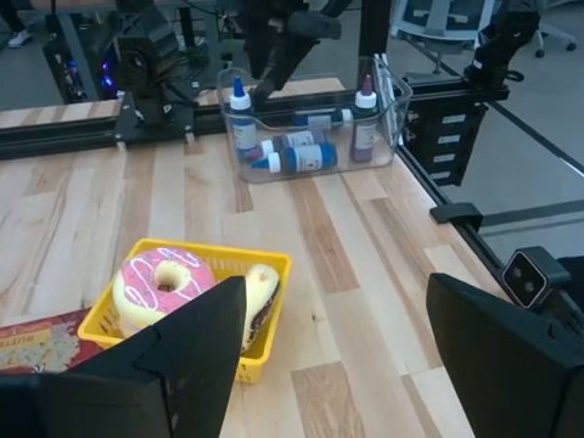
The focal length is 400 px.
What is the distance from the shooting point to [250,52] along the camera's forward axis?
0.524m

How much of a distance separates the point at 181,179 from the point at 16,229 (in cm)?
21.2

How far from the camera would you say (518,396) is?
0.221ft

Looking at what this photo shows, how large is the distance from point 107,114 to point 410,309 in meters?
0.632

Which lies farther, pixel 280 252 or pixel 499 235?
pixel 499 235

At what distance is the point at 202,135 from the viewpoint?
0.673 m

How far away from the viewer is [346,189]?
1.786ft

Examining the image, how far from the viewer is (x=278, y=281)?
1.071ft

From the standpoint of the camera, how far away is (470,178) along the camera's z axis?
2.035 m

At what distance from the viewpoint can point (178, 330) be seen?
0.071m

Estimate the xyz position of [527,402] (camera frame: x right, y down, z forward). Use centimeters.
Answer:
(4.0, 3.1, 6.5)

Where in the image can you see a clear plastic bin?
(309,128)

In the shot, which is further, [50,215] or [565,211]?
[565,211]

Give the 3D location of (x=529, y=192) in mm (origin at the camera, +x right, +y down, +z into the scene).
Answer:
(1194, -131, 1925)

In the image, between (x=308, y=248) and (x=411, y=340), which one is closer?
(x=411, y=340)

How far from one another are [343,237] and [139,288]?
0.785 ft

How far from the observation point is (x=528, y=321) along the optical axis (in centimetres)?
7.4

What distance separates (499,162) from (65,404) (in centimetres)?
244.9
